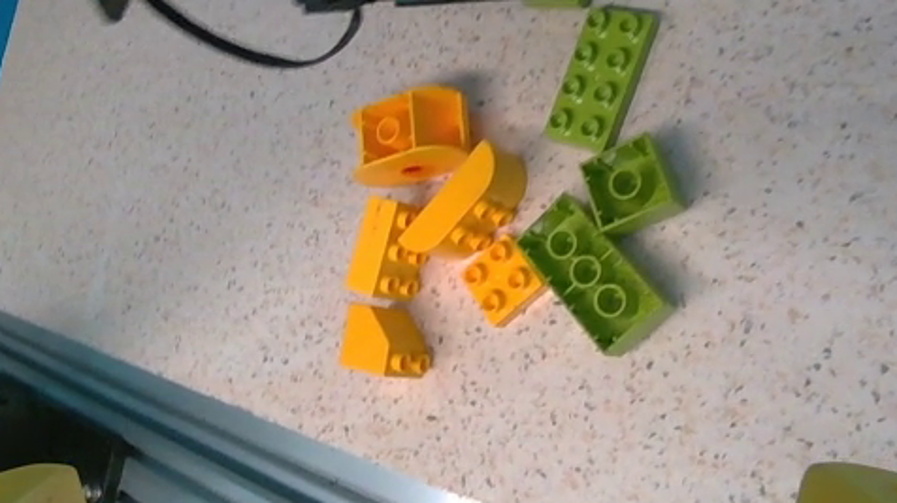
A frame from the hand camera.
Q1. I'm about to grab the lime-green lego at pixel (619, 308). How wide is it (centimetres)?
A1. 3.1 cm

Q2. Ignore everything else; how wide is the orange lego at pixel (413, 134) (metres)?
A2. 0.055 m

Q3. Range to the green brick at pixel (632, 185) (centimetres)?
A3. 30.5 cm

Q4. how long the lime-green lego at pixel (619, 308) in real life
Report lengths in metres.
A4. 0.065 m

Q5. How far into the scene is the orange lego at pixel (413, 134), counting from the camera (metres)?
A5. 0.342 m

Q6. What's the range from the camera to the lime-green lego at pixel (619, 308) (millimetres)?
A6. 301 mm

